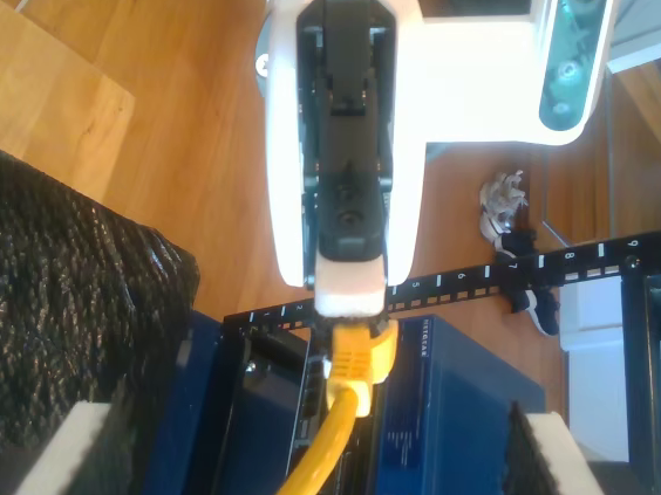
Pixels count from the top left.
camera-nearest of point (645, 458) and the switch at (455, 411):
Point (645, 458)
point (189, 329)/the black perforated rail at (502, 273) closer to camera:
The black perforated rail at (502, 273)
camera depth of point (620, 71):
426.1 centimeters
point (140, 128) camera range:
192.5 centimeters
